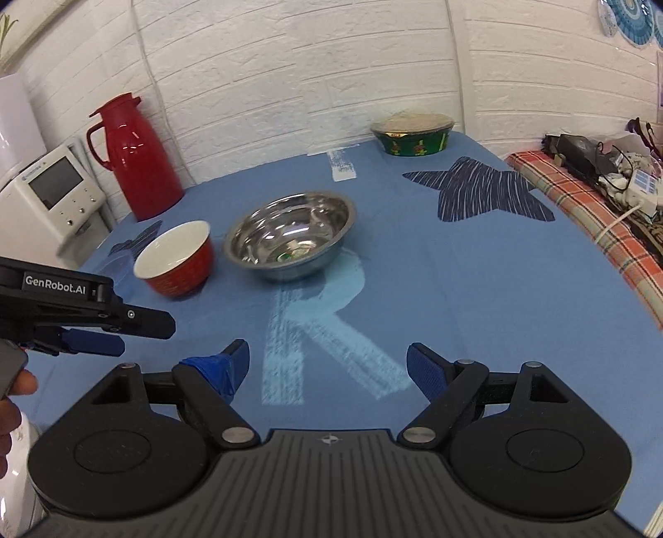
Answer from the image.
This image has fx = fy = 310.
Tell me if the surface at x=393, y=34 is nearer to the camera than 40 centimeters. No.
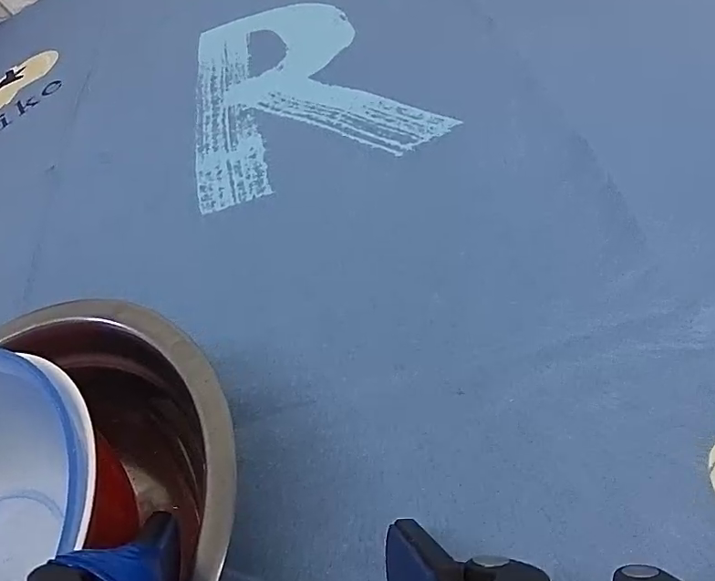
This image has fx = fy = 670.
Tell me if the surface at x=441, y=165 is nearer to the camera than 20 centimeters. No.
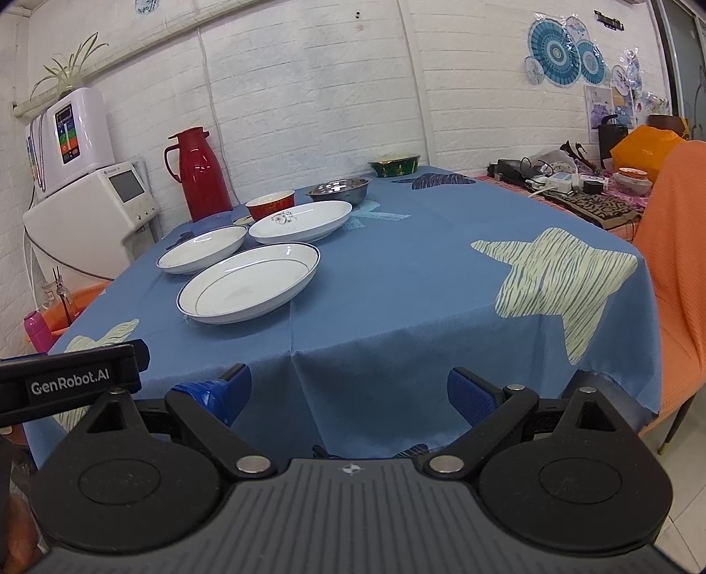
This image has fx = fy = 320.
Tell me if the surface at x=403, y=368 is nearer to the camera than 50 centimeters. Yes.
